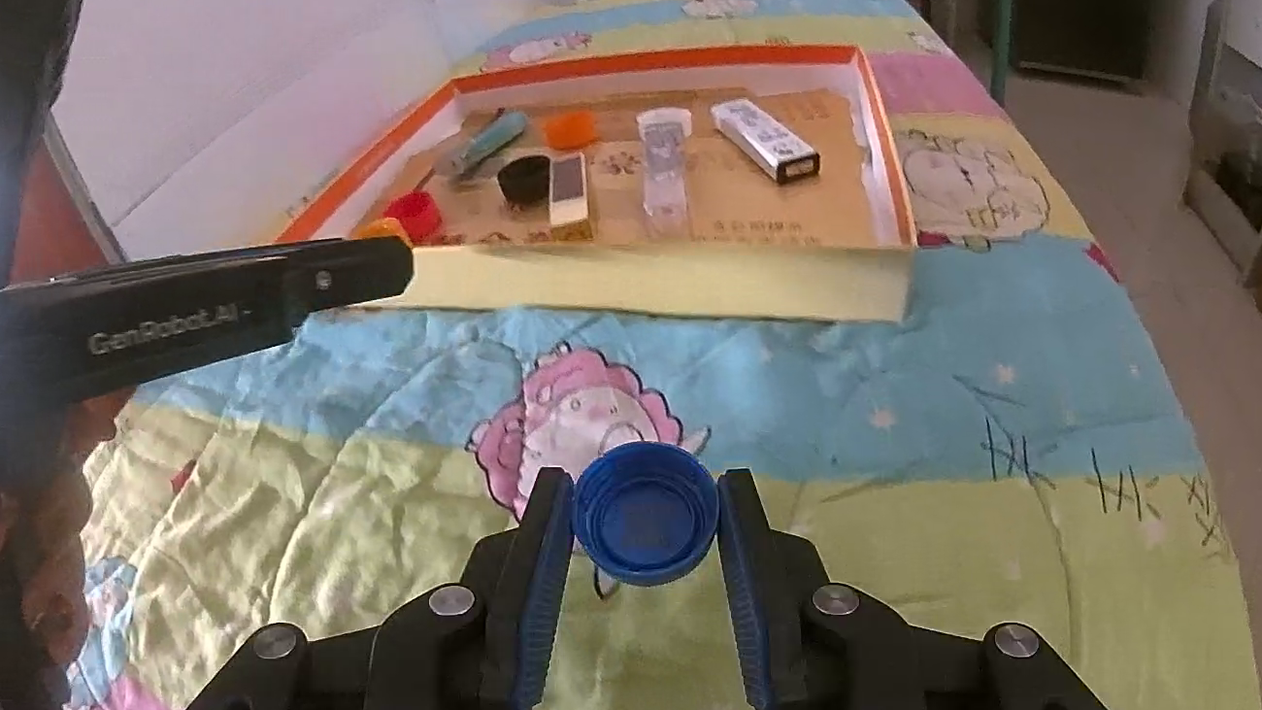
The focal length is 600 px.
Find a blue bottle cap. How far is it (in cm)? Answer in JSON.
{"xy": [647, 516], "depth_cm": 12.4}
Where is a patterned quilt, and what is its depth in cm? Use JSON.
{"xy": [758, 365], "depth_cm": 20.0}
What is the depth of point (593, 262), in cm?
21.6
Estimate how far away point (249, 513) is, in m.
0.184
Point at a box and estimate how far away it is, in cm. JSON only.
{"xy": [894, 171], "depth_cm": 22.5}
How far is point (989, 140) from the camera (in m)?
0.296
